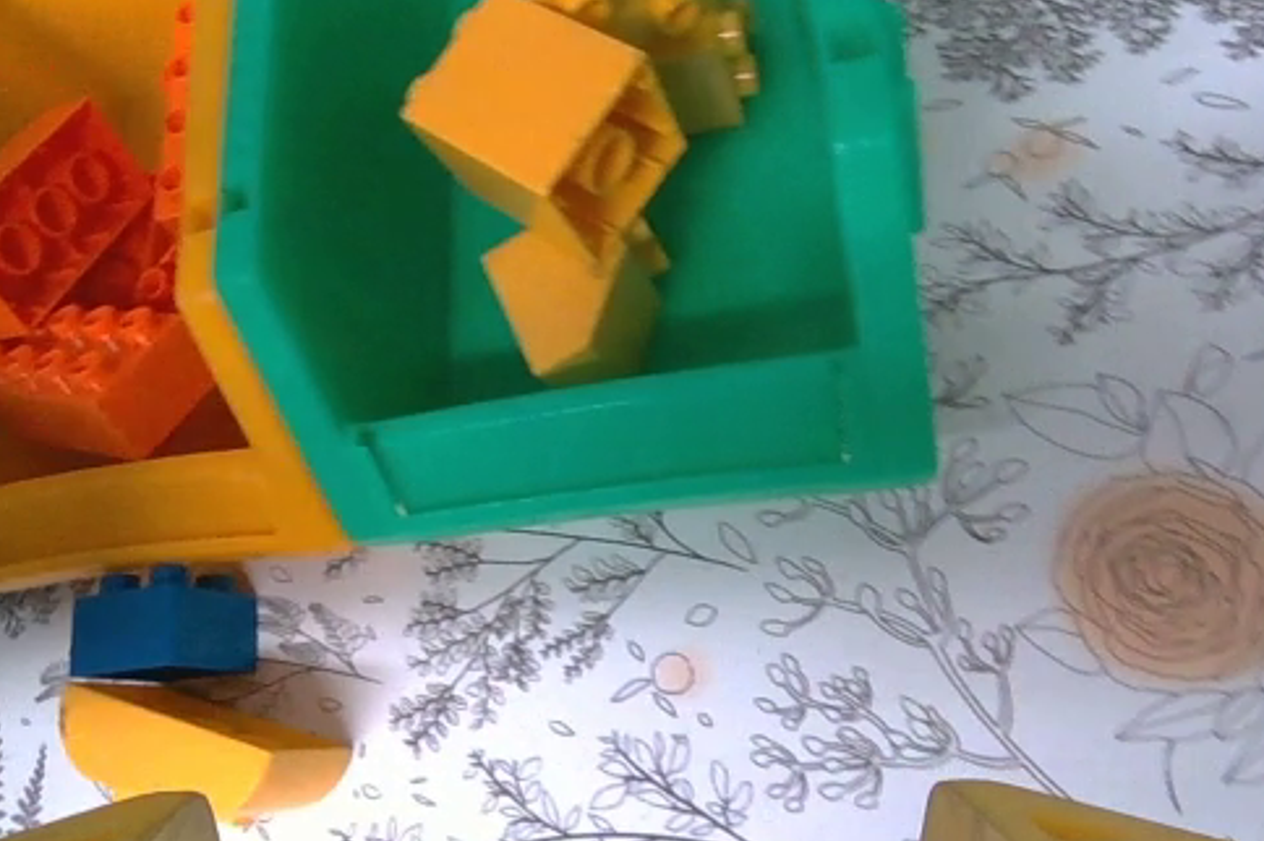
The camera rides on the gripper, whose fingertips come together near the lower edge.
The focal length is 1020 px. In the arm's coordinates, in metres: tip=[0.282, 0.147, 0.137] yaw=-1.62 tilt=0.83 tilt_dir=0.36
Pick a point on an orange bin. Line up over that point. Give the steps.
Orange bin: pixel (56, 523)
Spot straight below the gripper: (816, 797)
Offset right in the picture: about -0.165 m
Offset up in the picture: about 0.064 m
Picture right, in the arm's axes = (cos(yaw), sin(yaw)) = (cos(-1.62), sin(-1.62)) = (-0.049, -0.999)
Picture up, in the arm's axes = (-sin(yaw), cos(yaw)) = (0.999, -0.049)
Move = offset right * picture right + offset up * picture up = -0.165 * (-0.049, -0.999) + 0.064 * (0.999, -0.049) = (0.072, 0.162) m
Goal = tip + move = (0.282, 0.147) + (0.072, 0.162) = (0.354, 0.309) m
Distance to move = sqrt(0.072^2 + 0.162^2) = 0.177 m
Lined up before moving (within 0.02 m)? 0.177 >= 0.02, so no
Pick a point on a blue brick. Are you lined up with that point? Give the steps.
Blue brick: pixel (165, 628)
Spot straight below the gripper: (816, 797)
Offset right in the picture: about -0.138 m
Offset up in the picture: about 0.039 m
Picture right, in the arm's axes = (cos(yaw), sin(yaw)) = (cos(-1.62), sin(-1.62)) = (-0.049, -0.999)
Picture up, in the arm's axes = (-sin(yaw), cos(yaw)) = (0.999, -0.049)
Move = offset right * picture right + offset up * picture up = -0.138 * (-0.049, -0.999) + 0.039 * (0.999, -0.049) = (0.046, 0.136) m
Goal = tip + move = (0.282, 0.147) + (0.046, 0.136) = (0.328, 0.283) m
Distance to move = sqrt(0.046^2 + 0.136^2) = 0.144 m
Lined up (within 0.02 m)? 0.144 >= 0.02, so no
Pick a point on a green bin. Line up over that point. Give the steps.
Green bin: pixel (604, 460)
Spot straight below the gripper: (816, 797)
Offset right in the picture: about -0.027 m
Offset up in the picture: about 0.063 m
Picture right, in the arm's axes = (cos(yaw), sin(yaw)) = (cos(-1.62), sin(-1.62)) = (-0.049, -0.999)
Picture up, in the arm's axes = (-sin(yaw), cos(yaw)) = (0.999, -0.049)
Move = offset right * picture right + offset up * picture up = -0.027 * (-0.049, -0.999) + 0.063 * (0.999, -0.049) = (0.064, 0.024) m
Goal = tip + move = (0.282, 0.147) + (0.064, 0.024) = (0.346, 0.171) m
Distance to move = sqrt(0.064^2 + 0.024^2) = 0.068 m
Lined up before moving (within 0.02 m)? 0.068 >= 0.02, so no
